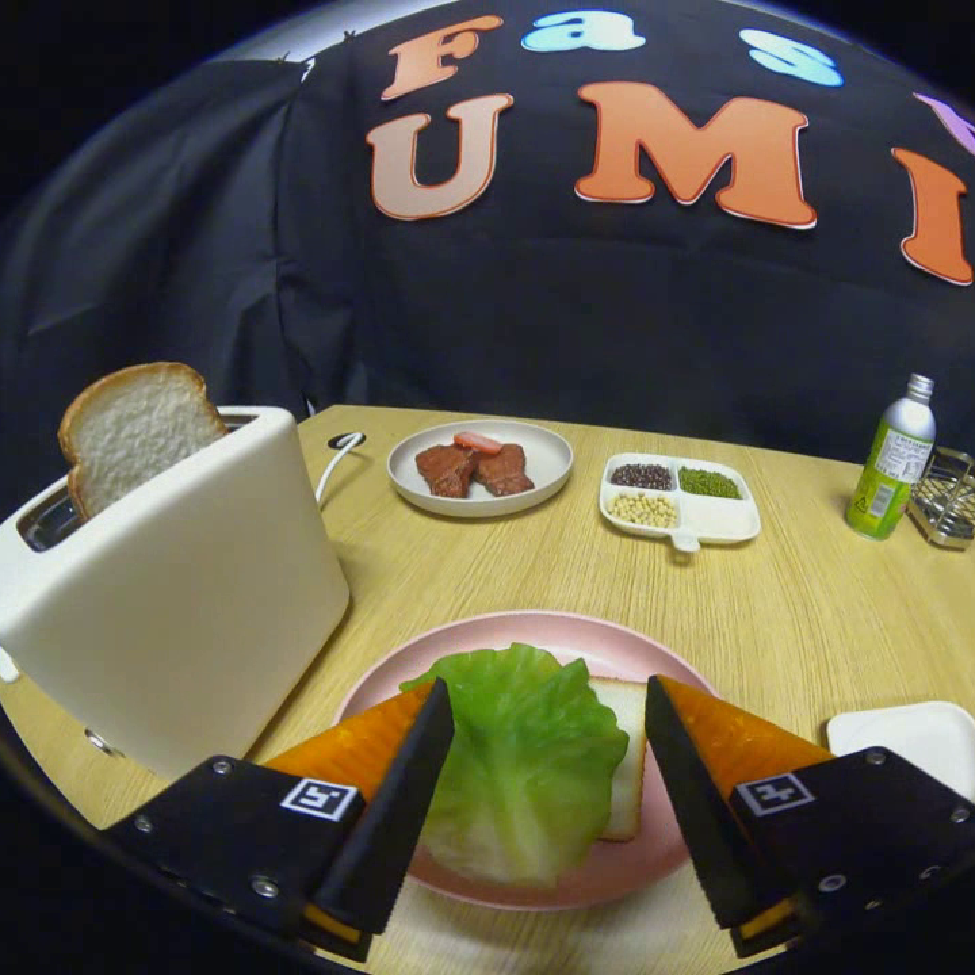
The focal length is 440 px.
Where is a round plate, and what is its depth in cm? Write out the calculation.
Position in the image: (546, 448)
Endpoints: (387, 467), (570, 467)
Apparent size = 570 - 387 = 183 px
Real size ~ 21.0 cm
Depth = focal length * real size / apparent size = 440 * 21.0 / 183 = 50.5 cm
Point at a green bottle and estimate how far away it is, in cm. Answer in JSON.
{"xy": [901, 448], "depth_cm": 34.3}
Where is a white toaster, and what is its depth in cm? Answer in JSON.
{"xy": [186, 618], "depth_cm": 14.3}
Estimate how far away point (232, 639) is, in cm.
17.4
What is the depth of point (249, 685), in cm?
18.4
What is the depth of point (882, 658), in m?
0.256
